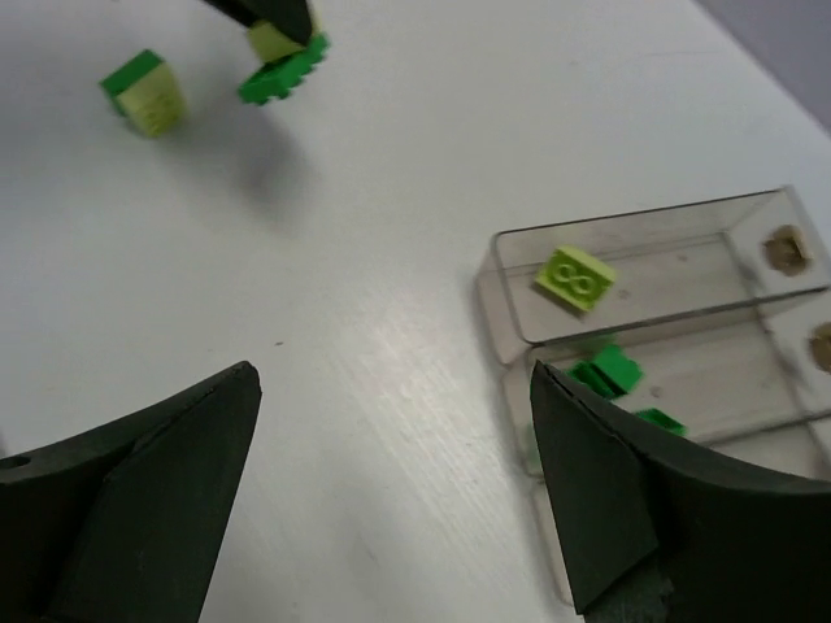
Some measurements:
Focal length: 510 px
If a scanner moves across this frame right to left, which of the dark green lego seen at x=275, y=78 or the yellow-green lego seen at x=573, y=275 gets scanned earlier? The yellow-green lego.
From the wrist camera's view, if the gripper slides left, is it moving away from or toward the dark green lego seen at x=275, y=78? Toward.
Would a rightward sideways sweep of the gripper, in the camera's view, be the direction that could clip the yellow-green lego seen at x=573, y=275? Yes.
